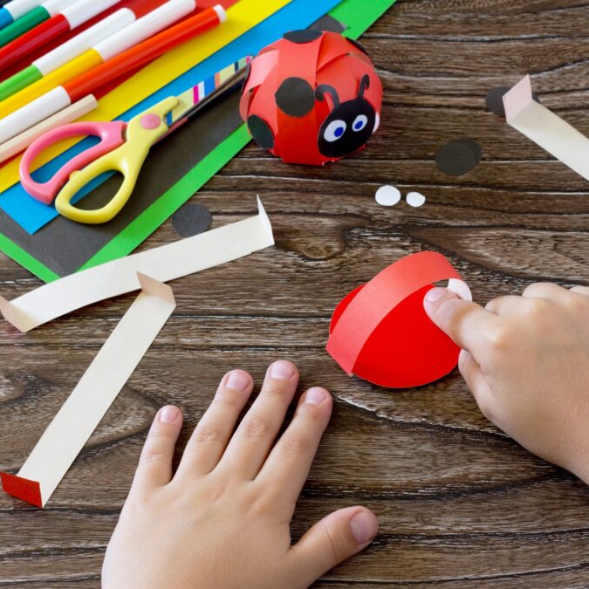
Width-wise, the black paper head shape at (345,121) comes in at 31 millimetres.
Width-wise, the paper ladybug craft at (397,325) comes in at 62 millimetres.
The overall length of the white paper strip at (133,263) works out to 126 millimetres.
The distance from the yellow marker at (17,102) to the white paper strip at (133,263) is 106 millimetres.
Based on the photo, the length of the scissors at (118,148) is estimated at 120 millimetres.
